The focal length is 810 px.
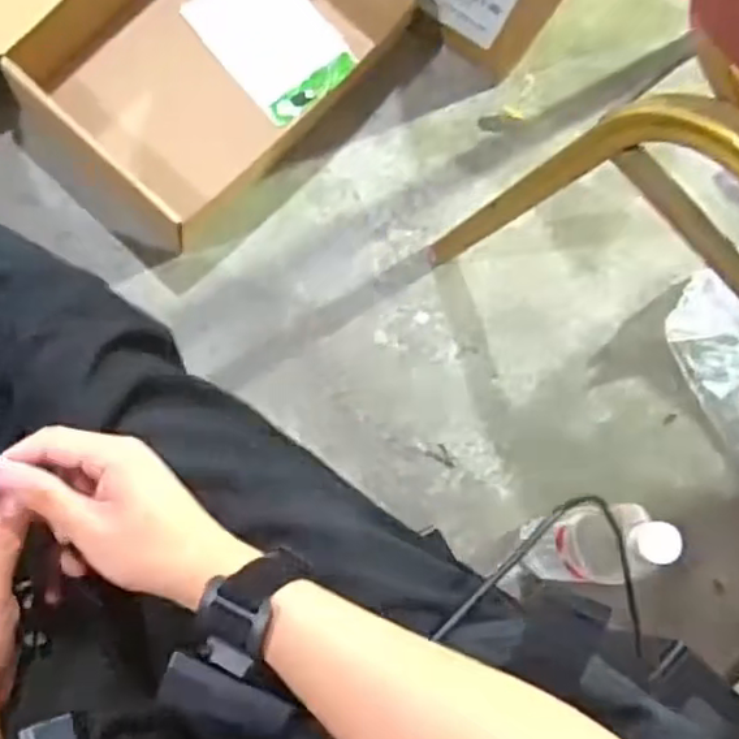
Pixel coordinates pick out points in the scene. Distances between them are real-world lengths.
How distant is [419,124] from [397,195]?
0.283ft

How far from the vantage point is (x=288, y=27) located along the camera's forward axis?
37.47 inches

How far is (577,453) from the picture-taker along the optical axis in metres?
0.92

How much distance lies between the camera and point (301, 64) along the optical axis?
94.2 centimetres

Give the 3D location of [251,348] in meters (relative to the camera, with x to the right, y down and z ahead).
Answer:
(-0.131, -0.022, 0.863)

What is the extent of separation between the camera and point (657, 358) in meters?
0.98

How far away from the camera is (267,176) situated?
0.91 m

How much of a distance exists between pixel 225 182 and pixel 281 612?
604 mm

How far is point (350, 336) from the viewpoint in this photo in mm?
899

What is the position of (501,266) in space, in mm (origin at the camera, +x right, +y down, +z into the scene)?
(136, -111, 963)

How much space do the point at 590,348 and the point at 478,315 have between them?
123 mm

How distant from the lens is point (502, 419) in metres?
0.92

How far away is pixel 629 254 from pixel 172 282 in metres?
0.50

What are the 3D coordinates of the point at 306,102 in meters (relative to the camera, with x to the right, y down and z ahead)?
(-0.080, -0.298, 0.939)

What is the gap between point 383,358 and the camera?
90.1cm

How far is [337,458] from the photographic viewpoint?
0.85m

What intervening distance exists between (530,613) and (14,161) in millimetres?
734
